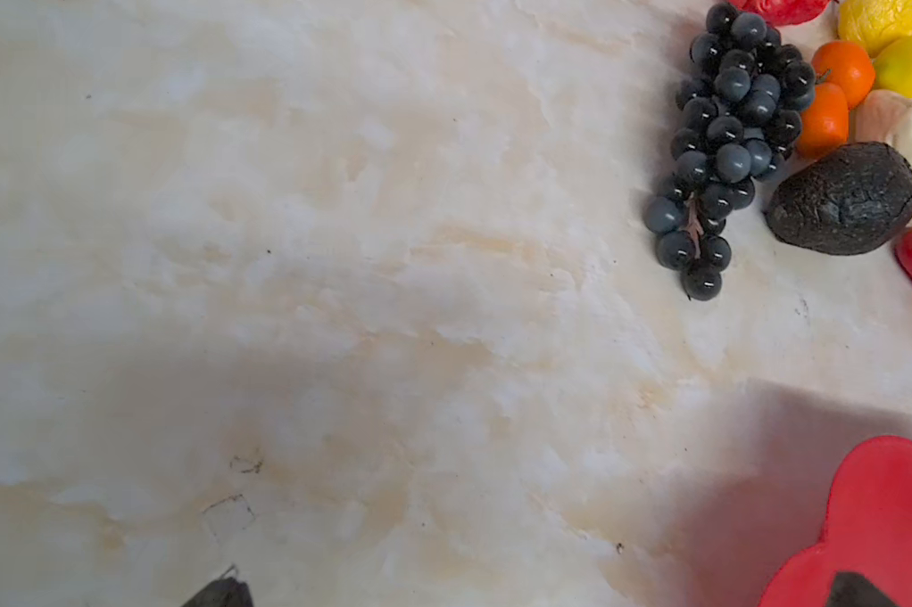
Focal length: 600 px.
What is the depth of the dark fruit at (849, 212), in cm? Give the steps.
True size ≈ 5.5 cm
Endpoints: (818, 161), (872, 250)
Size in the image = sqrt((872 - 818)^2 + (250 - 161)^2) = 104 px
Depth = focal length * true size / size in the image = 600 * 5.5 / 104 = 31.7 cm
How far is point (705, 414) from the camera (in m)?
0.28
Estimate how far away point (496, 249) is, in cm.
27.1
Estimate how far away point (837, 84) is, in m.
0.39
